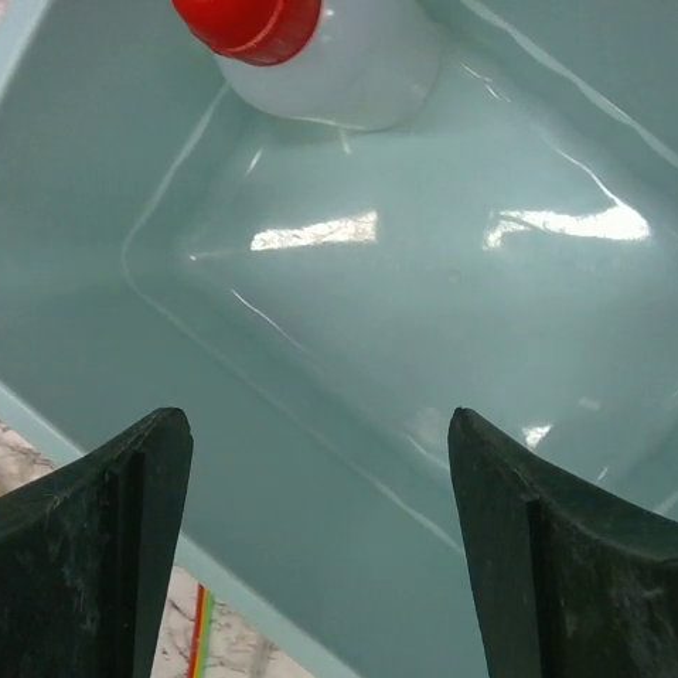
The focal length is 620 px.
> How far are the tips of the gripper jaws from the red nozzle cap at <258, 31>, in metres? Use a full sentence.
From the end effector fingertips to the red nozzle cap at <258, 31> it is 0.097 m.
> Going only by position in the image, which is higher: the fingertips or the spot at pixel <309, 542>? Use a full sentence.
In the image, the fingertips appear higher than the spot at pixel <309, 542>.
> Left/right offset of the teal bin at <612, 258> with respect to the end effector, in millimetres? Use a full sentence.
The lateral move that lines the hand up with the teal bin at <612, 258> is 129 mm to the right.
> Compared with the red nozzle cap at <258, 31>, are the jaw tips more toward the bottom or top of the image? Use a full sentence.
The jaw tips are nearer the bottom of the image than the red nozzle cap at <258, 31>.
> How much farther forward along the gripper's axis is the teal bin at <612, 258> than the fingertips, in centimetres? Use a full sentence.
The axial distance from the jaws to the teal bin at <612, 258> is 12.6 cm.
